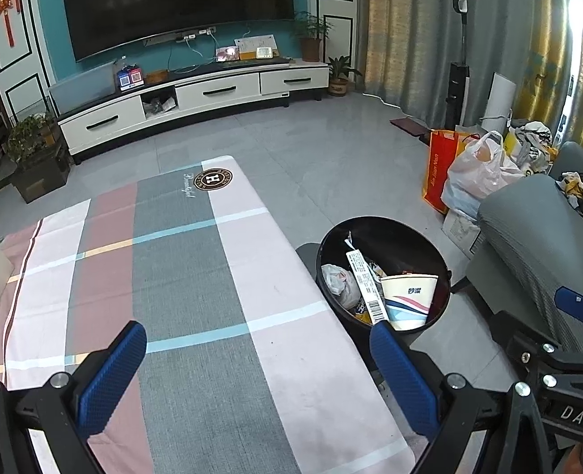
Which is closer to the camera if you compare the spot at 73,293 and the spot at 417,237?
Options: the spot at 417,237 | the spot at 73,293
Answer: the spot at 73,293
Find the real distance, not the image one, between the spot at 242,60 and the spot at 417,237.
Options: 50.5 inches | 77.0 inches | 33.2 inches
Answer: 77.0 inches
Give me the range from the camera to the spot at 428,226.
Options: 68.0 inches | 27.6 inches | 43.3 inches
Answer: 43.3 inches
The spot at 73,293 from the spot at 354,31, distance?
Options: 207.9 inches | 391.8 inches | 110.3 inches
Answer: 110.3 inches
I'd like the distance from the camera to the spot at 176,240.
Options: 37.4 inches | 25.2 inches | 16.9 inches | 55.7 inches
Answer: 16.9 inches
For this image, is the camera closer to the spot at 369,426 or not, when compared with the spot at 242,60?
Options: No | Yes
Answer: Yes
